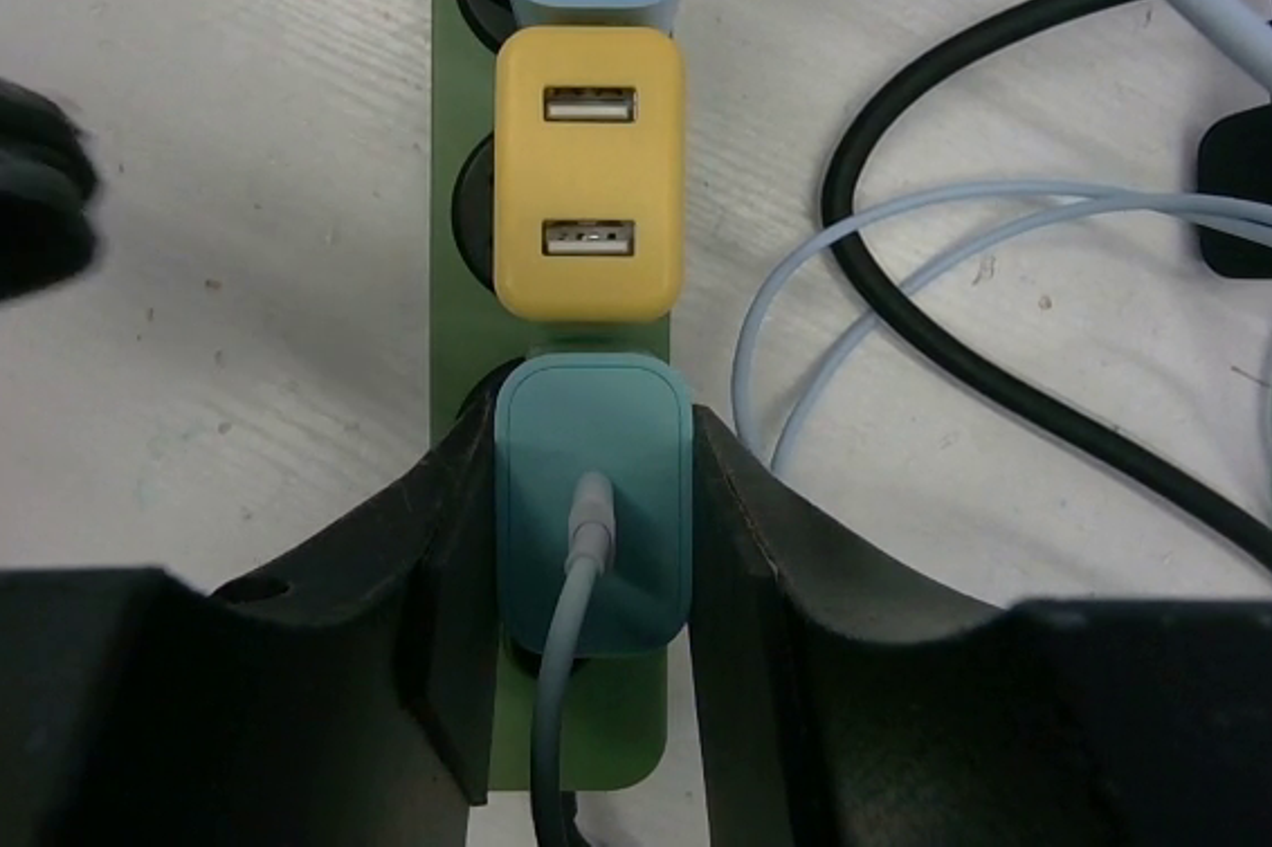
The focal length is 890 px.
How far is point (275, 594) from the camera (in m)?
0.072
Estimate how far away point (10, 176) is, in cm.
7.6
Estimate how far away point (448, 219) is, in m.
0.166
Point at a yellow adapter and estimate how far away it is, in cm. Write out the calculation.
Pixel: (589, 219)
Edges: (589, 28), (589, 320)
Apparent size = 320 - 28 = 292 px
Real size ≈ 3.9 cm
Distance from the camera = focal length · real size / apparent size = 890 · 3.9 / 292 = 11.9 cm
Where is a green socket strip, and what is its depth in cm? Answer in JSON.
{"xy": [614, 740], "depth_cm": 16.1}
